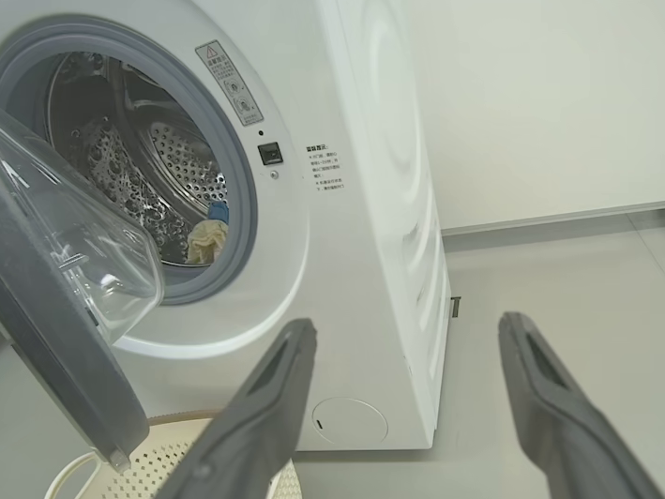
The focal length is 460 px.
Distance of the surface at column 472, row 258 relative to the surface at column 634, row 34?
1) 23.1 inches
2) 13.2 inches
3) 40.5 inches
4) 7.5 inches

1)

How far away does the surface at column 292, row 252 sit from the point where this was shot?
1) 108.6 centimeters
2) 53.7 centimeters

2)

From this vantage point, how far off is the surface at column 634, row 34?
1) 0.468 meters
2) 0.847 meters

2)

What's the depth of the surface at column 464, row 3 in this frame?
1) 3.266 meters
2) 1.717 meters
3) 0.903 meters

3)

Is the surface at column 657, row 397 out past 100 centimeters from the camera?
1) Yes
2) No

2)

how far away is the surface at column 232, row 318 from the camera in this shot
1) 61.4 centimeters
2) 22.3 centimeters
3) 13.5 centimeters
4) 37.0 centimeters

1)

